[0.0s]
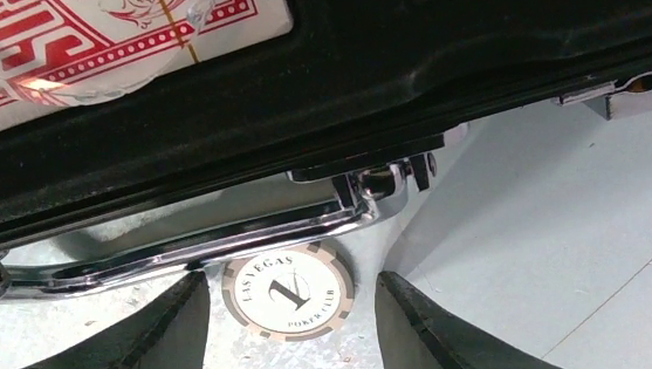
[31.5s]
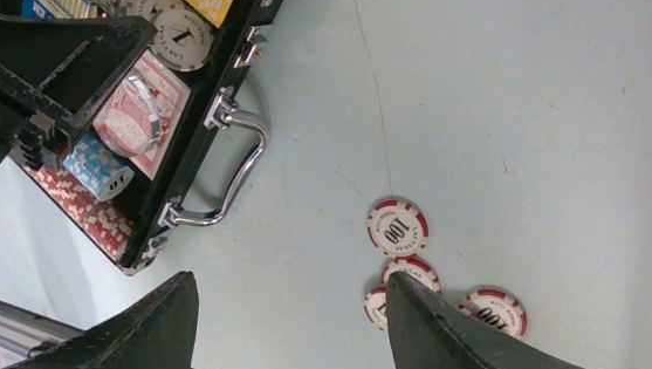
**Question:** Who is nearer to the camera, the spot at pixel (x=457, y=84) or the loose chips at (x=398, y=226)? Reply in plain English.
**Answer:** In this photo, of the spot at pixel (x=457, y=84) and the loose chips at (x=398, y=226), the one closer to the camera is the spot at pixel (x=457, y=84).

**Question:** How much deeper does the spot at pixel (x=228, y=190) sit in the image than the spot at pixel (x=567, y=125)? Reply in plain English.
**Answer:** The spot at pixel (x=228, y=190) sits deeper in the scene than the spot at pixel (x=567, y=125), by 110 mm.

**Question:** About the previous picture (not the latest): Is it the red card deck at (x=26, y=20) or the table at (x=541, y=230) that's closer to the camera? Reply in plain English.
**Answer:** Between the red card deck at (x=26, y=20) and the table at (x=541, y=230), the one closer to the camera is the red card deck.

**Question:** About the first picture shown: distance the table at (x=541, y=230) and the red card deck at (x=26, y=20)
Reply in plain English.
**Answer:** As the crow flies, the table at (x=541, y=230) to the red card deck at (x=26, y=20) is 130 mm.

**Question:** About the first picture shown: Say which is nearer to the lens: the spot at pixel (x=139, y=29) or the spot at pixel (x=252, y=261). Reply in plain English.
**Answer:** The nearer to the camera, of the spot at pixel (x=139, y=29) and the spot at pixel (x=252, y=261), is the spot at pixel (x=139, y=29).

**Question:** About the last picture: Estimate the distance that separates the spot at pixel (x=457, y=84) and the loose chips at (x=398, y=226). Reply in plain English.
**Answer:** The distance from the spot at pixel (x=457, y=84) to the loose chips at (x=398, y=226) is 94 mm.

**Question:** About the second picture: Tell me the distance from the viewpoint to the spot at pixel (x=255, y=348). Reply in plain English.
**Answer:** The distance from the camera to the spot at pixel (x=255, y=348) is 435 mm.

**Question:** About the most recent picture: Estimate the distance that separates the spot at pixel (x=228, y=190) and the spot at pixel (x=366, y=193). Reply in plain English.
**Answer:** In the real scene, the spot at pixel (x=228, y=190) and the spot at pixel (x=366, y=193) are separated by 107 mm, point to point.

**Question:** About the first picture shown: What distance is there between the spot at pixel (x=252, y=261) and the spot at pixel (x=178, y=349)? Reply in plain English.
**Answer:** As the crow flies, the spot at pixel (x=252, y=261) to the spot at pixel (x=178, y=349) is 45 mm.

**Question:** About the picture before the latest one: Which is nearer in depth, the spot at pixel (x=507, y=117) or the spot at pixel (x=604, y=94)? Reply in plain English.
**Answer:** Depth-wise, of the spot at pixel (x=507, y=117) and the spot at pixel (x=604, y=94), the nearer is the spot at pixel (x=604, y=94).

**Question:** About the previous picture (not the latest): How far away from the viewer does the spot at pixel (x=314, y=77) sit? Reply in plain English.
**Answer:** The camera is separated from the spot at pixel (x=314, y=77) by 86 mm.

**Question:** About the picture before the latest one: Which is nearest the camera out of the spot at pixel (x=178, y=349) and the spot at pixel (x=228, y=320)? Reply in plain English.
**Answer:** Between the spot at pixel (x=178, y=349) and the spot at pixel (x=228, y=320), the one more in the foreground is the spot at pixel (x=178, y=349).

